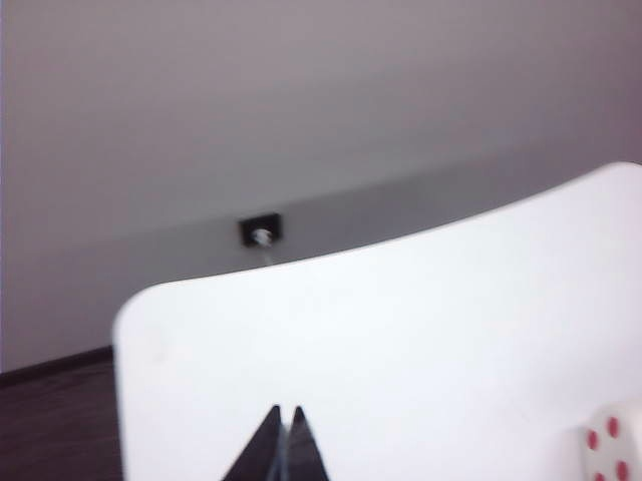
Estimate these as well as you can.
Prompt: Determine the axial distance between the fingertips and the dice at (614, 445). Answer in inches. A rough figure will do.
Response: 7

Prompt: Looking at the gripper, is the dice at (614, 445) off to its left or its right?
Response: right

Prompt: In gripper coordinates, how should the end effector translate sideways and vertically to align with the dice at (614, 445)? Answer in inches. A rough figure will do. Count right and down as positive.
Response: [9, 9]

